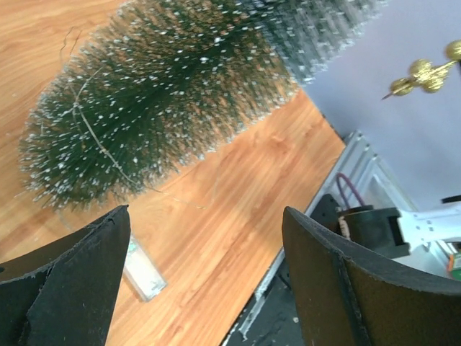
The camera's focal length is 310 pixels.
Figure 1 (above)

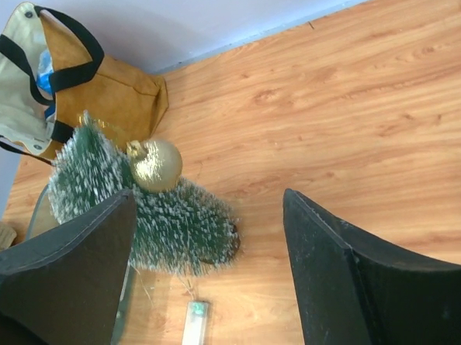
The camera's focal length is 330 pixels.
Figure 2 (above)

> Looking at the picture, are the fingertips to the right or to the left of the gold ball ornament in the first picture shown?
left
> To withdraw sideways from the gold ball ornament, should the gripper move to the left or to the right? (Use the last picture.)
right
